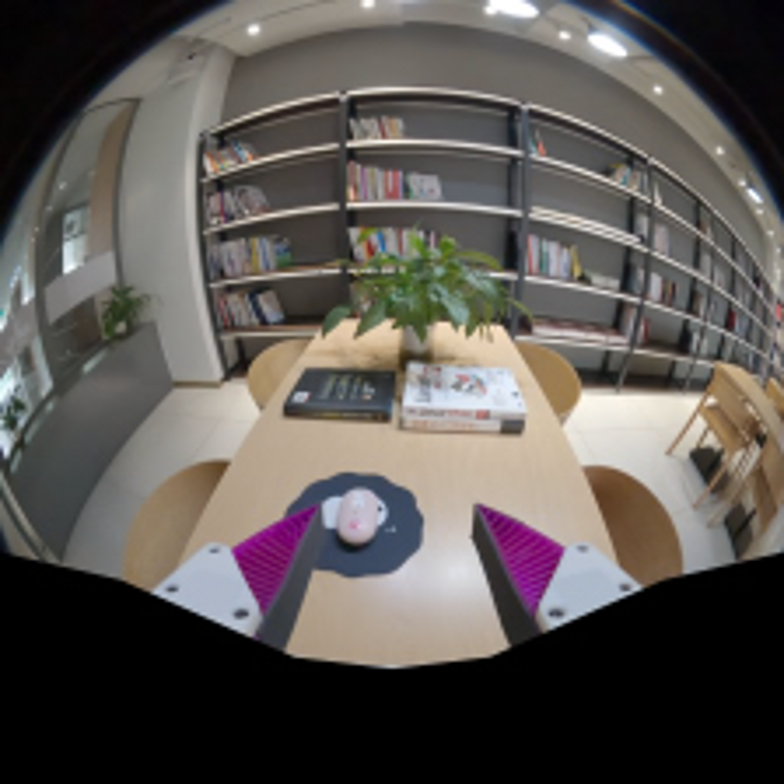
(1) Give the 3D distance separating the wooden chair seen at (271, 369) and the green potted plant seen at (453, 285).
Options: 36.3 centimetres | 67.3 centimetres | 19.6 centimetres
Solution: 67.3 centimetres
